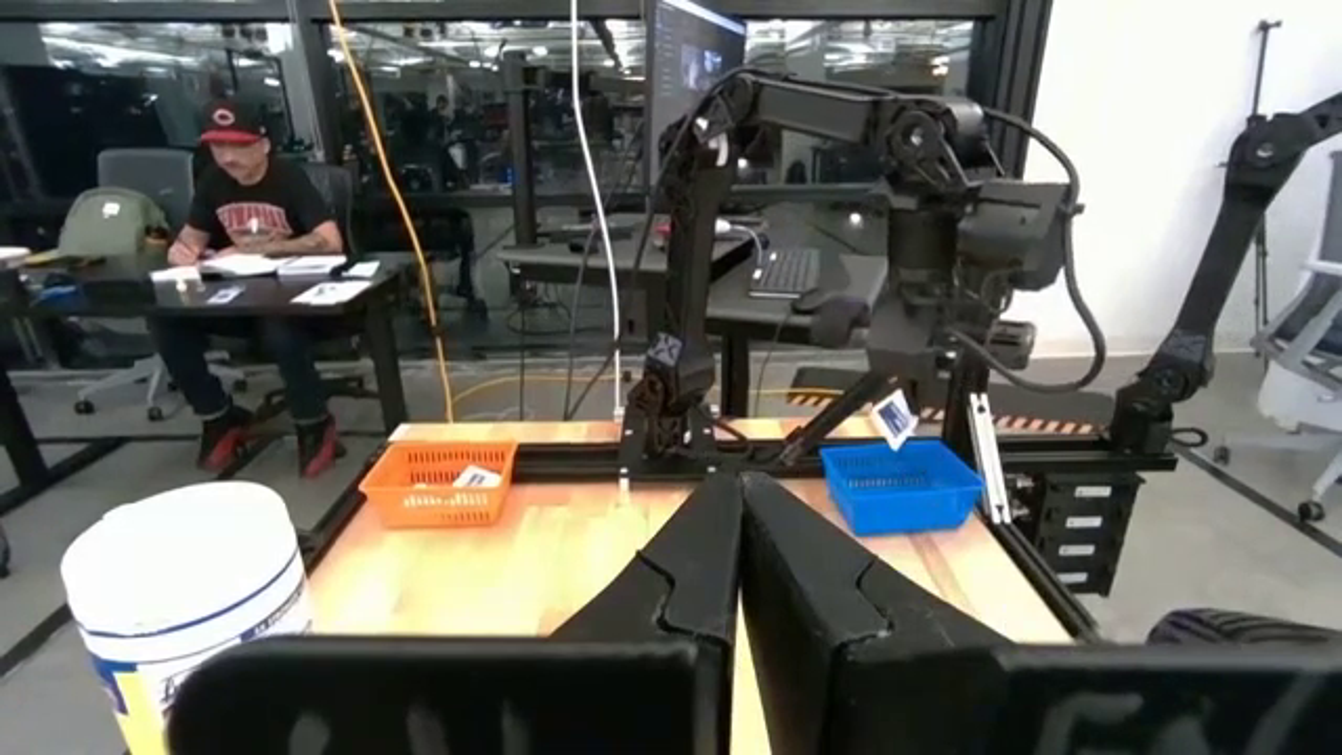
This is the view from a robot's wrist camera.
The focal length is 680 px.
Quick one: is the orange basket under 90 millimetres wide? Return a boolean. false
